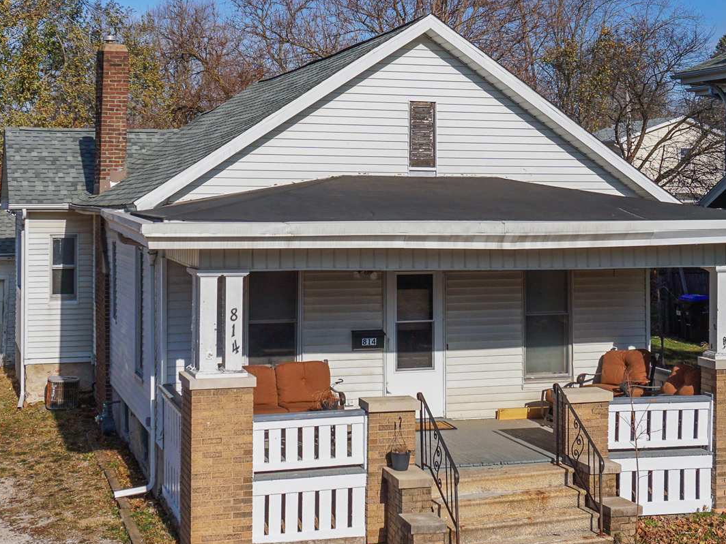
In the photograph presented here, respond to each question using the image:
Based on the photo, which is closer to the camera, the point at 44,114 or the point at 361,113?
the point at 361,113

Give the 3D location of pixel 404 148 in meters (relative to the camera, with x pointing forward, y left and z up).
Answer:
(11.85, -0.54, 1.63)

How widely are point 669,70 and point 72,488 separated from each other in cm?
2582

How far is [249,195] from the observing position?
10.4 metres

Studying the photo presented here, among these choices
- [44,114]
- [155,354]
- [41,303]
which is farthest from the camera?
[44,114]

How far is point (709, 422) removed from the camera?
32.6ft

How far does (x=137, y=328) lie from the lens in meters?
12.2

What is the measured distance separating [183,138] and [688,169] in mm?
21506

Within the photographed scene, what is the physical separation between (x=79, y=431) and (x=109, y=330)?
1.73 meters

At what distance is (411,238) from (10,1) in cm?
2351

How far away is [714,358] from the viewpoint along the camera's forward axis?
32.7ft

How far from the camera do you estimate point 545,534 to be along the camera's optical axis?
882 centimetres

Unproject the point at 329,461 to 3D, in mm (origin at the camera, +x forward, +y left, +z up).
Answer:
(8883, 329, -1883)

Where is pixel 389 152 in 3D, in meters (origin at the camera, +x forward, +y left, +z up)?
(11.80, -0.34, 1.57)

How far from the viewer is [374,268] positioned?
9220 mm

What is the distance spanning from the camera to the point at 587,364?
12461mm

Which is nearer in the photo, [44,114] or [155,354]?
[155,354]

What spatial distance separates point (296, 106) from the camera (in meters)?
11.1

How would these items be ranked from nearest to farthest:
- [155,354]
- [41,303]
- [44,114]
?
1. [155,354]
2. [41,303]
3. [44,114]

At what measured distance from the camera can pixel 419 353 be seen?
11.8 m

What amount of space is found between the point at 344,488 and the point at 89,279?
32.9 ft

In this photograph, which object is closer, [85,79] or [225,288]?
[225,288]

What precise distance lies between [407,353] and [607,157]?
3.81 metres
